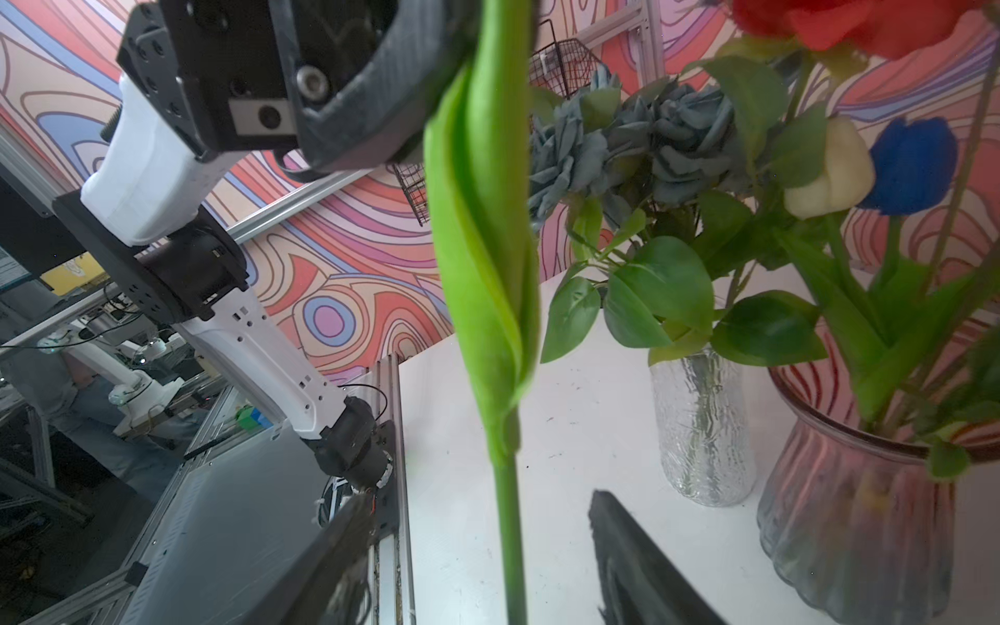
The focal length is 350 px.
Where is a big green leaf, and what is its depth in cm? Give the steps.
Position in the image: (765, 333)
Edges: (760, 293), (772, 365)
Size in the image = sqrt((772 - 760)^2 + (365 - 293)^2) = 73 px
Actual size ≈ 4.4 cm
Distance from the camera = focal length * actual size / size in the image = 350 * 4.4 / 73 = 21.1 cm
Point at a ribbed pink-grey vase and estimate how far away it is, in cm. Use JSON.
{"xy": [855, 517], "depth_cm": 22.0}
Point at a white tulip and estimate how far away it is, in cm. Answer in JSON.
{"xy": [845, 180], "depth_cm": 17.1}
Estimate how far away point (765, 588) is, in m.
0.296
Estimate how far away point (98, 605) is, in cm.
59.4
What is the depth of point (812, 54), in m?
0.158
